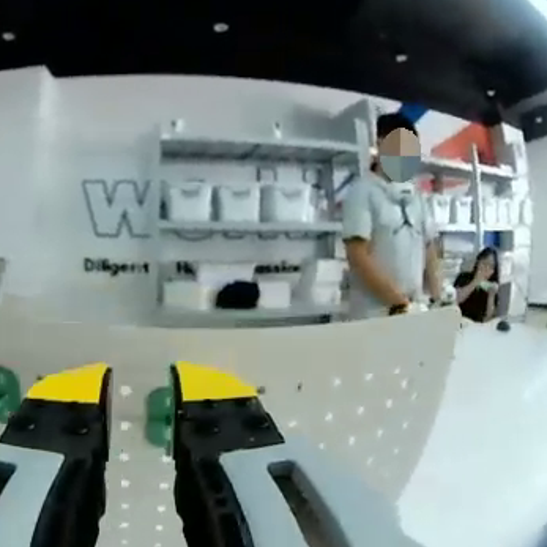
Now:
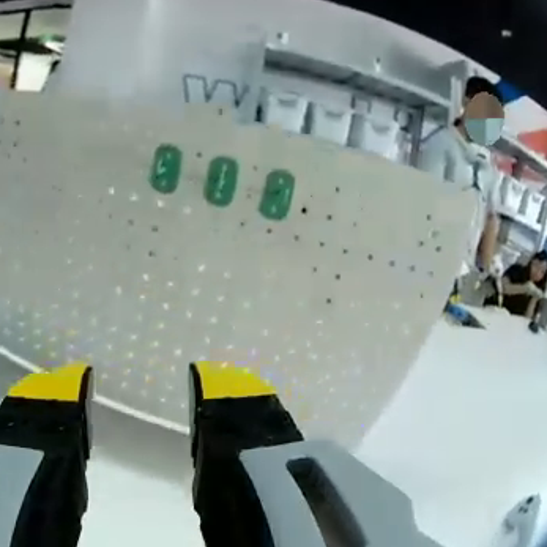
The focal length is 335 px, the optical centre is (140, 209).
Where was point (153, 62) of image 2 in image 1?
[50, 171]
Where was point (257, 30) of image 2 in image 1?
[151, 122]
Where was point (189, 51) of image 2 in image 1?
[85, 154]
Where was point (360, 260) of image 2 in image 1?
hidden
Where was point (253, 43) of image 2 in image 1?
[148, 136]
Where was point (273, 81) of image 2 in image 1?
[173, 172]
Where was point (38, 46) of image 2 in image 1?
out of view
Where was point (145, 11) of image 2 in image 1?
[37, 118]
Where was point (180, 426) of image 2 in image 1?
out of view
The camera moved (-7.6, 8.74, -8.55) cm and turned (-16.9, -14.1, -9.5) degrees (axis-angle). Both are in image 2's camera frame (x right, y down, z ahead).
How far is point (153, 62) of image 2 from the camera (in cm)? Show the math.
Match in image 1: (50, 171)
Lens distortion: too large to triangulate
Depth by eye ≈ 270.1 cm
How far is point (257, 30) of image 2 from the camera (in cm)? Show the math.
Match in image 1: (151, 122)
Lens distortion: too large to triangulate
Depth by eye ≈ 238.1 cm
